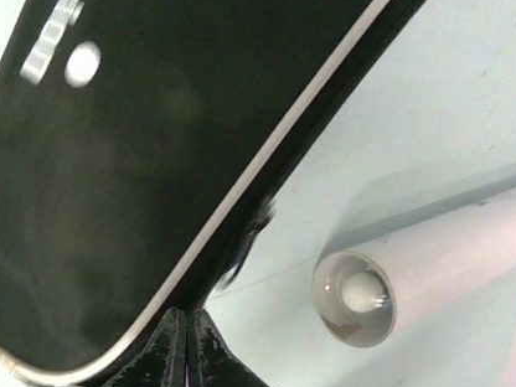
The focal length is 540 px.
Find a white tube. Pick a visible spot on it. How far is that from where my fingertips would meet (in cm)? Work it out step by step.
Where the fingertips would meet: pixel (185, 318), depth ~ 14.9 cm
White tube: pixel (393, 278), depth ~ 32.7 cm
Forward = object depth - fingertip depth = 32.7 - 14.9 = 17.8 cm
Right of the fingertips ~ 12.7 cm
Down from the fingertips ~ -0.3 cm
Total distance = sqrt(forward**2 + right**2 + down**2) = sqrt(17.8**2 + 12.7**2 + (-0.3)**2) = 21.9 cm
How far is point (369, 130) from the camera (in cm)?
35.2
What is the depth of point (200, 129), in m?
0.14
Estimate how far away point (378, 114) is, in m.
0.35
